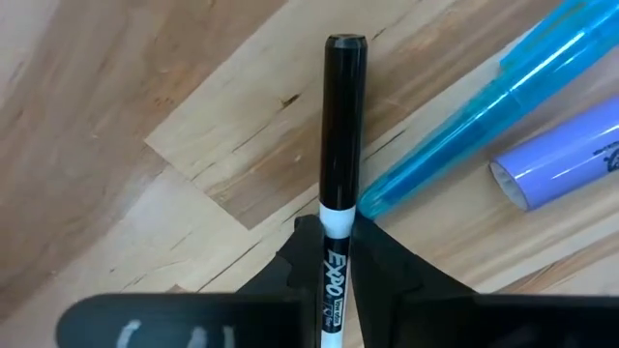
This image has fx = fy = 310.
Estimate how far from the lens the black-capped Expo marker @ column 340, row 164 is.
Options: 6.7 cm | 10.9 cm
6.7 cm
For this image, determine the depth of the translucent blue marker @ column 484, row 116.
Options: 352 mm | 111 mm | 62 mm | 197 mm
62 mm
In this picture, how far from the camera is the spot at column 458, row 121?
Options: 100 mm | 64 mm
64 mm
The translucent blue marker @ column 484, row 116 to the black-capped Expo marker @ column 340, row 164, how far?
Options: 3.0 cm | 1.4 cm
3.0 cm
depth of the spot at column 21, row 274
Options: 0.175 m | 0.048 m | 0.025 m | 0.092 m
0.092 m
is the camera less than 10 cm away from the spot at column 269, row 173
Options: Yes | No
Yes
